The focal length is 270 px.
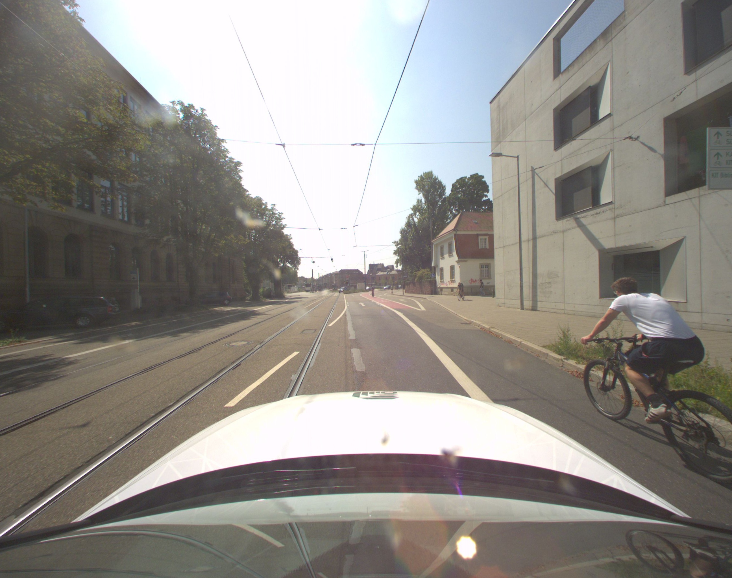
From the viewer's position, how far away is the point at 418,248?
5155 centimetres

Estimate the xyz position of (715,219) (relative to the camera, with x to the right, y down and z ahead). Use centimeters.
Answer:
(933, -182, 743)

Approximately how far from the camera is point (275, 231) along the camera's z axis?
36.3 meters

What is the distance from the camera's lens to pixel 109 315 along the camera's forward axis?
43.7 feet

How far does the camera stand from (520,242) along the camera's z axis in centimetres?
1522

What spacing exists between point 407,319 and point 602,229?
27.9 feet

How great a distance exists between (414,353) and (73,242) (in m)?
25.4

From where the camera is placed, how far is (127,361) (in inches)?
232

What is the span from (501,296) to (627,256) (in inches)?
274

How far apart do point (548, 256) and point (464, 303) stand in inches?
343

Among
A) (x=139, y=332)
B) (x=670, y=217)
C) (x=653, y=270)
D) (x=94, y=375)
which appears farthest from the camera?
(x=139, y=332)

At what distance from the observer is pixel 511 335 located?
8.21 m

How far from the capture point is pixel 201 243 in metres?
25.8

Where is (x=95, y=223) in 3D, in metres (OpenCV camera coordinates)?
(-20.01, -4.55, 19.92)

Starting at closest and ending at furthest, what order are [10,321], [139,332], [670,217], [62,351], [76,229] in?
1. [62,351]
2. [670,217]
3. [139,332]
4. [10,321]
5. [76,229]

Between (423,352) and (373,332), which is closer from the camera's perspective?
(423,352)

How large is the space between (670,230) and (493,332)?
6.07 metres

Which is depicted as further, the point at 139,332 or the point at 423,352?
the point at 139,332

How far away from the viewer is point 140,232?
69.2 ft

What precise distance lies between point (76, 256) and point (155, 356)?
20.1 meters

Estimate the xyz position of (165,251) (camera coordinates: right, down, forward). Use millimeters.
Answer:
(-20805, -3587, 27656)

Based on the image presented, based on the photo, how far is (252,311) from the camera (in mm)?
18683

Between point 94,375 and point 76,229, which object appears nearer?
point 94,375
